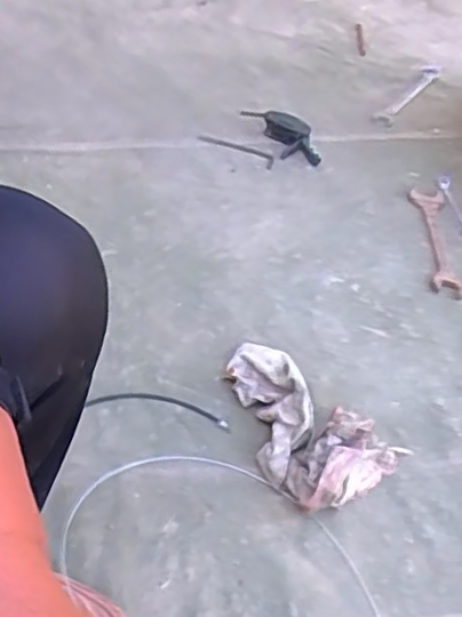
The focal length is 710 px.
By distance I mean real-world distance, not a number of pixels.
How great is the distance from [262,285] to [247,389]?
0.213m

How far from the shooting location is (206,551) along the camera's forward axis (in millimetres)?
764

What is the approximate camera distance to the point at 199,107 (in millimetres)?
1377

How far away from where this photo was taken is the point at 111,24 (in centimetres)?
156.6

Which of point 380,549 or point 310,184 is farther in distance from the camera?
point 310,184

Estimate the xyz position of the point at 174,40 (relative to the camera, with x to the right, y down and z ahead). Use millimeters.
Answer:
(-120, -524, 1507)

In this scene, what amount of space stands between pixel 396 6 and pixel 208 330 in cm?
109.4

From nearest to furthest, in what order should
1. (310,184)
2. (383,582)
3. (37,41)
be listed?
(383,582) < (310,184) < (37,41)

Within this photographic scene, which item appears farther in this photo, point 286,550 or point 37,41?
point 37,41

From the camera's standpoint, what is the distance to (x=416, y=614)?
74.5cm

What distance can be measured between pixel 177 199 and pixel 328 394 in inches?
17.28

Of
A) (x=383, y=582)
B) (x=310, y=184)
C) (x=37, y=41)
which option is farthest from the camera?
(x=37, y=41)

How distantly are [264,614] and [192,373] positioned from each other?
329 mm

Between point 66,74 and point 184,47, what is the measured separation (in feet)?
0.793

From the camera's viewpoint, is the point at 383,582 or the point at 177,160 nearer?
the point at 383,582

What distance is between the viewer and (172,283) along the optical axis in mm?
1031

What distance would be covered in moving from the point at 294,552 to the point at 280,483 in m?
0.084

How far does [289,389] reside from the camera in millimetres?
906

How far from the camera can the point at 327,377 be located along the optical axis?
3.165ft

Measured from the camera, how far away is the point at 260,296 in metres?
1.052

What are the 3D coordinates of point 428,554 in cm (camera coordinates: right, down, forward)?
(22.1, 28.0, 80.0)

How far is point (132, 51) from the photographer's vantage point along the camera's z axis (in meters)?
1.495

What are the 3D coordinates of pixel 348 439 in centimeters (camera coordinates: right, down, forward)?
(13.7, 15.8, 85.1)
